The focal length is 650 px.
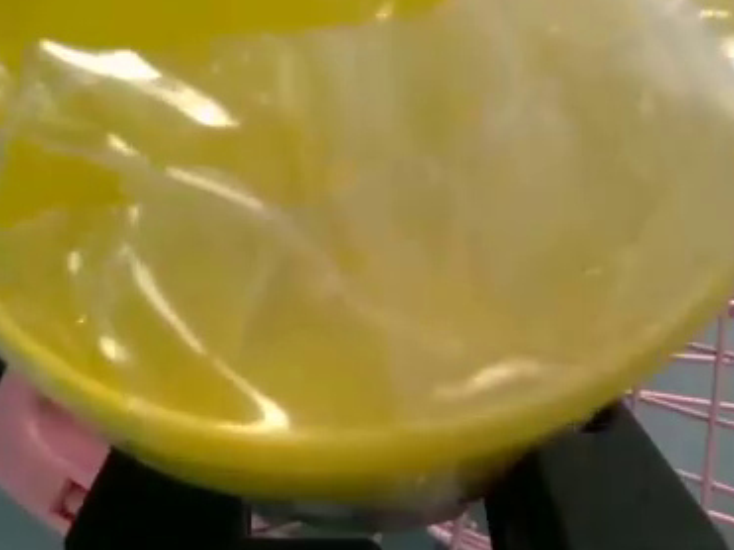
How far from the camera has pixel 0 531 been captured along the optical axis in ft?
2.877

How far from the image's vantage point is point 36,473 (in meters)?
0.136

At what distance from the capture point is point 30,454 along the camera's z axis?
137 millimetres

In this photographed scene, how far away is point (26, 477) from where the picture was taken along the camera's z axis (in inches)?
5.40
